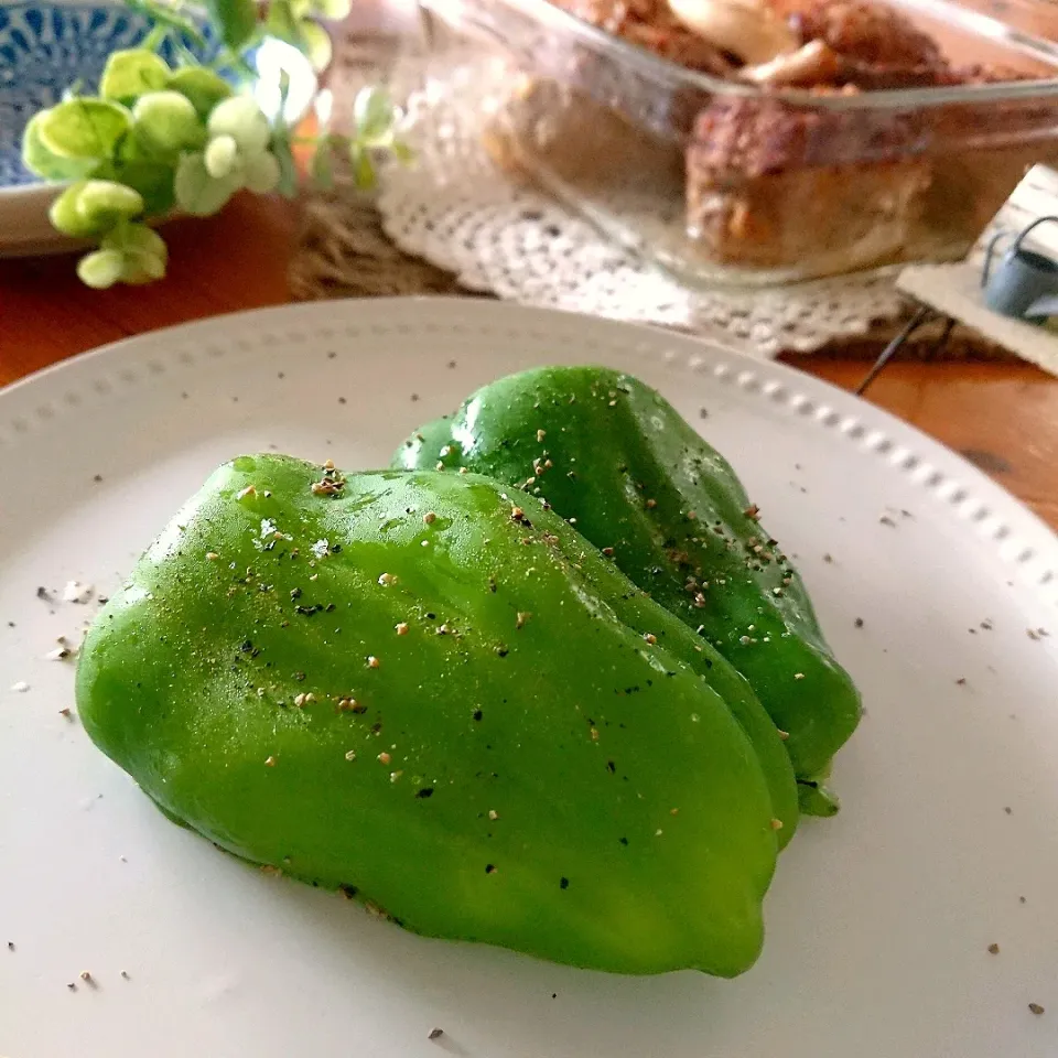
Q: how far away is the green leaf at (84, 128) from the camera in this shot
A: About 31.5 centimeters
